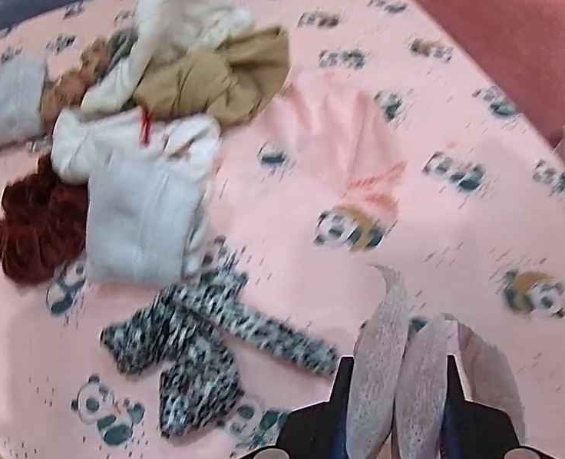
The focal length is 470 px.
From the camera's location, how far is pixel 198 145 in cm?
26.6

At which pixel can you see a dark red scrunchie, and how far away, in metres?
[37, 225], 0.233 metres

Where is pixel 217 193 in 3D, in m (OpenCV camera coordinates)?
(-0.037, -0.020, 0.262)

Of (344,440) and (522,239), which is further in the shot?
(522,239)

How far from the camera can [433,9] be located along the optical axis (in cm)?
51.2

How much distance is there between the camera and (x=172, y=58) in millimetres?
277

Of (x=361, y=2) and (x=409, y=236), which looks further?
(x=361, y=2)

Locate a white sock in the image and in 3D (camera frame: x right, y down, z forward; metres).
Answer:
[145, 225], at (-0.060, -0.002, 0.201)

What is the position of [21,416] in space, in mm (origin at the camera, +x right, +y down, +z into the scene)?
(-132, 84, 191)

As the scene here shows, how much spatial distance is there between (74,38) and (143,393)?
34.3 centimetres

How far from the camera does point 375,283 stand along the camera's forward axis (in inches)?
8.75

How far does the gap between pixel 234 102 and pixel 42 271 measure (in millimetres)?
148

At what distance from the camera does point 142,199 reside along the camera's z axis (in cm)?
19.9

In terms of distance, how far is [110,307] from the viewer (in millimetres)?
223

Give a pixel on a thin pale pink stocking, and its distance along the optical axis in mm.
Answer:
[402,363], 95 mm

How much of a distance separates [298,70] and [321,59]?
0.023m

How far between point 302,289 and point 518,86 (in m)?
0.398

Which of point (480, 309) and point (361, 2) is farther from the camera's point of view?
point (361, 2)

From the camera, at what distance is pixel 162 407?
18.3 cm

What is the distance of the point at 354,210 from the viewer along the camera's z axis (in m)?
0.249
